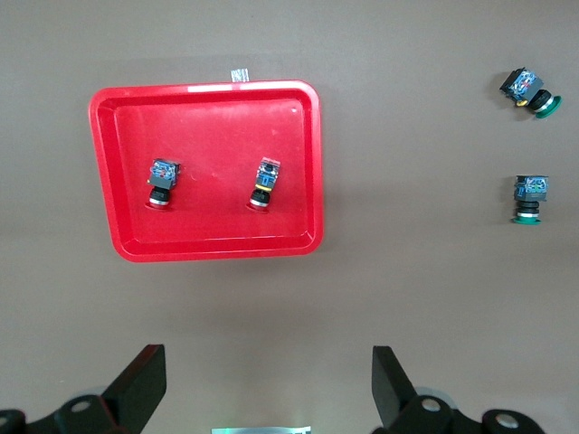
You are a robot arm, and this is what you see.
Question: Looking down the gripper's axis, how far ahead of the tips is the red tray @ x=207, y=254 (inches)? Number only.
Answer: 15.4

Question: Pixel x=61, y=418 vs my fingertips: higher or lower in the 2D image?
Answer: lower

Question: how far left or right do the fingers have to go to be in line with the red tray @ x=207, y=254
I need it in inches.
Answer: left: 4.9

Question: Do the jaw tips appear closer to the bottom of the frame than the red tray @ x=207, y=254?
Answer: yes

